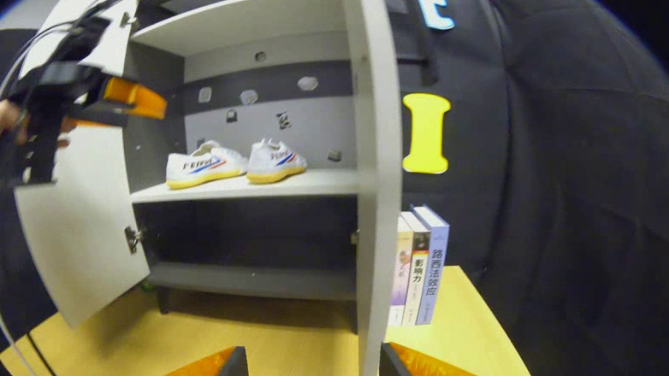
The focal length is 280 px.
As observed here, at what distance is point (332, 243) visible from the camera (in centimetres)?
64.3

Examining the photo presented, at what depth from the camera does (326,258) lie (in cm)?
56.2

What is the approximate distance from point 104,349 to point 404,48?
126.3 centimetres

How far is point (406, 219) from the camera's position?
0.575 m

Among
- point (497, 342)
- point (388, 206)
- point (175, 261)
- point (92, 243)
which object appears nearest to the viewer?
point (388, 206)

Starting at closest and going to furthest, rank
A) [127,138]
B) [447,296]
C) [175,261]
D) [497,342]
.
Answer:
[497,342]
[127,138]
[175,261]
[447,296]

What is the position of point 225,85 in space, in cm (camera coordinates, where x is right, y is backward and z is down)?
(-28.8, -66.5, -33.7)

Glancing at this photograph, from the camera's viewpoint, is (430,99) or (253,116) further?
(430,99)

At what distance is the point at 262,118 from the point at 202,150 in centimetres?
21.2

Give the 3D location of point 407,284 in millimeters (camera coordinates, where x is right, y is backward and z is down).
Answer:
(154, -511, 217)

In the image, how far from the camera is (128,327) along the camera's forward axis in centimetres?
40.4

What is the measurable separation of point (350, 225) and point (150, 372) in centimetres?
62.1

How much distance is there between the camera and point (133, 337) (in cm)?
37.4

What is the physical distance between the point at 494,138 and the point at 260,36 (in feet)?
2.826

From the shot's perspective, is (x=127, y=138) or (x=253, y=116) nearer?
(x=127, y=138)

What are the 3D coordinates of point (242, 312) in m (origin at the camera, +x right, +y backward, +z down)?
(-0.203, -0.521, 0.310)

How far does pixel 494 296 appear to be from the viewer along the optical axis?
893mm

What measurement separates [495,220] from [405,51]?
782mm

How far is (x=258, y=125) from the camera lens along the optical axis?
68.2 centimetres

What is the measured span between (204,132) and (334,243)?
1.627 ft

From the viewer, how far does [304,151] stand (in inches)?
27.07

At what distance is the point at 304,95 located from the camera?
0.660 m
